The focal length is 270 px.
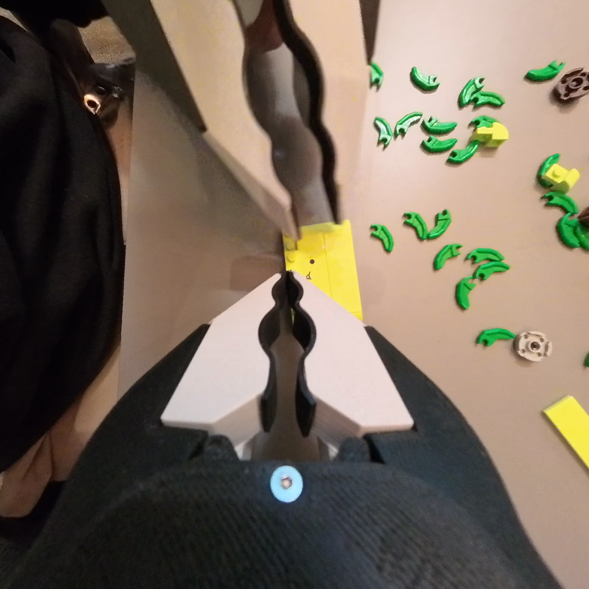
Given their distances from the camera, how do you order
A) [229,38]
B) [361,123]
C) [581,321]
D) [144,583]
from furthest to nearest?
[581,321] → [361,123] → [229,38] → [144,583]

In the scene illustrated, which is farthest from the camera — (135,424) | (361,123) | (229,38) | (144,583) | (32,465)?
(32,465)

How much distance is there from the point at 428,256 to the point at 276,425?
0.445 ft

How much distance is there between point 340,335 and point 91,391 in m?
0.222

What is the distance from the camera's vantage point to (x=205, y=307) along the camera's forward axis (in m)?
0.170

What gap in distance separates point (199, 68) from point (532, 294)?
0.195m

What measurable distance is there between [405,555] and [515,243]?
17.4 cm

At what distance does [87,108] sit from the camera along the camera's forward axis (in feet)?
0.613

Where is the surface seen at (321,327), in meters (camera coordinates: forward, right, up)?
(0.095, 0.009, -0.012)

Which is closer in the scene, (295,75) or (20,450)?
(295,75)

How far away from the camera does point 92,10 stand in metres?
0.174

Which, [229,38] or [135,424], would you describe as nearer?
[135,424]

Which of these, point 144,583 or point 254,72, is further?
point 254,72

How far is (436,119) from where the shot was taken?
164 millimetres

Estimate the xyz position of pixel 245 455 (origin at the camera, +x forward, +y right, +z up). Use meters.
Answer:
(0.154, -0.029, -0.095)

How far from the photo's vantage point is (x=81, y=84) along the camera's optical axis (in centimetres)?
19.5

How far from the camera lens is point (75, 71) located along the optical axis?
198mm

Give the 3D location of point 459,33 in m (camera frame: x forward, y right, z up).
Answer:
(0.169, 0.100, 0.159)

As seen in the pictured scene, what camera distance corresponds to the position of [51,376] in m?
0.178

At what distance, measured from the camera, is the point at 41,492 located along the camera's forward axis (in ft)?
0.722

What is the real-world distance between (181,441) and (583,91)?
0.830ft

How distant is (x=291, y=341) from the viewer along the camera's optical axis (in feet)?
0.537

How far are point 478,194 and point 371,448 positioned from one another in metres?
0.165
